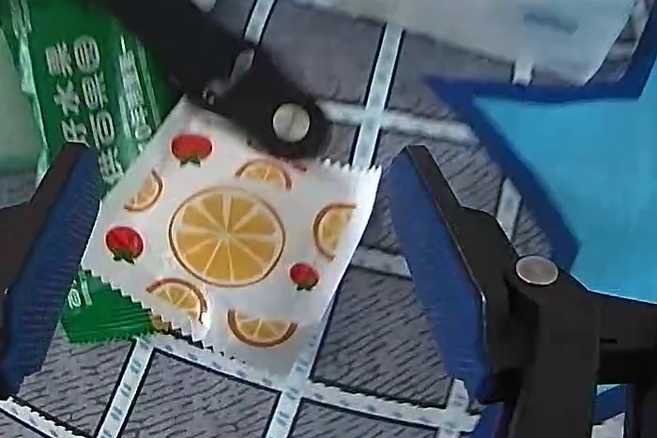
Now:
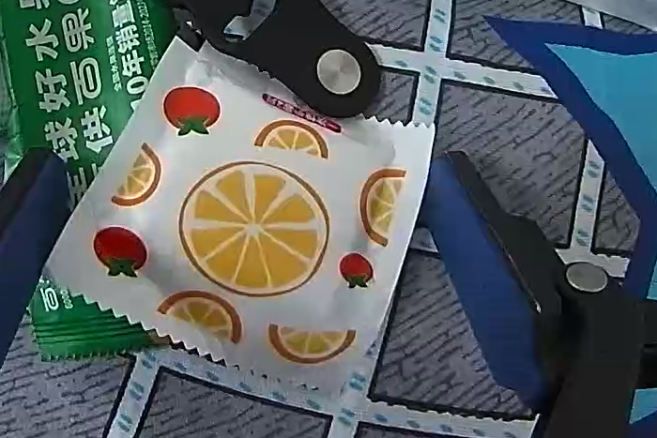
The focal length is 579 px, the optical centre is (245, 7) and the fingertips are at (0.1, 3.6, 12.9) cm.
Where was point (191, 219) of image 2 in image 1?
[179, 225]
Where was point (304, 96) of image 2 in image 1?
[267, 142]
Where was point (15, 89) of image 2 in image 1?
[47, 136]
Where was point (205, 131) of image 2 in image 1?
[198, 163]
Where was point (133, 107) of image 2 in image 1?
[140, 148]
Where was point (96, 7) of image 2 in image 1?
[109, 73]
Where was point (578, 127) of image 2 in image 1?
[496, 167]
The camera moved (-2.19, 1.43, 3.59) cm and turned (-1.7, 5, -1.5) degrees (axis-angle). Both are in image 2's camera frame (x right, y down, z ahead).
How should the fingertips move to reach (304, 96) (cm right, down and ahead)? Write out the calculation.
Match in image 1: (267, 142)
Lens distortion: small
Without the rotation = (267, 142) rotated by (1.7, -5, 1.5) degrees = (213, 124)
Disparity in x = 213 − 304 = -91 px
Pixels from centre = 213 − 245 = -32 px
Depth = (focal length × move right − pixels from centre × move ahead) ÷ disparity = (579 × (-2.19) − (-32) × 3.59) ÷ (-91) = (-1268.01 − (-114.88)) ÷ (-91) = -1153.13 ÷ (-91) = 12.7 cm
Right of the camera = (x − centre x) × depth ÷ focal length = (304 − 245) × 12.7 ÷ 579 = 1.3 cm
Down from the camera = (y − centre y) × depth ÷ focal length = (96 − 7) × 12.7 ÷ 579 = 2.0 cm
From the fingertips = (right, down, depth) − fingertips = (1.3, 2.0, 12.7) − (0.1, 3.6, 12.9) = (1.2, -1.6, -0.2) cm
Would closing now pinch that exact spot? maybe
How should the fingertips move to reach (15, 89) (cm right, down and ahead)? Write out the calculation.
Match in image 1: (47, 136)
Lens distortion: too large to triangulate
Estimated depth ≈ 12.1 cm
Right of the camera ≈ -5.1 cm
Down from the camera ≈ 1.8 cm
From the fingertips = (right, down, depth) − fingertips = (-5.1, 1.8, 12.1) − (0.1, 3.6, 12.9) = (-5.2, -1.8, -0.8) cm
Would closing now pinch that exact spot? no
